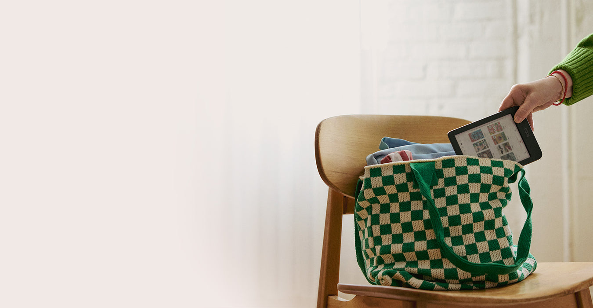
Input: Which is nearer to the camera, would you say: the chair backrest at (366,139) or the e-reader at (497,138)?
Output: The e-reader.
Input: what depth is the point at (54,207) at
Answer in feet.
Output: 5.9 ft.
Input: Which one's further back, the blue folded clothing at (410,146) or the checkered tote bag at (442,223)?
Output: The blue folded clothing.
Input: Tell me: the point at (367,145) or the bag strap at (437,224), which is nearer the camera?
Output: The bag strap at (437,224).
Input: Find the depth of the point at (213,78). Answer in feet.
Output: 6.2 ft.
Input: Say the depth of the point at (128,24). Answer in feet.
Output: 6.1 ft.
